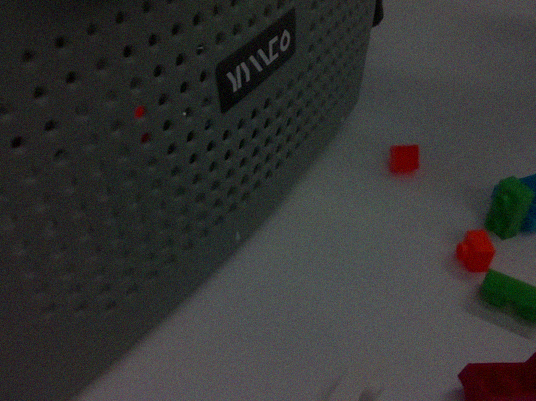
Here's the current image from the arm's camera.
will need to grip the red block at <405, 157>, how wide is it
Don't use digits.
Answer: two centimetres
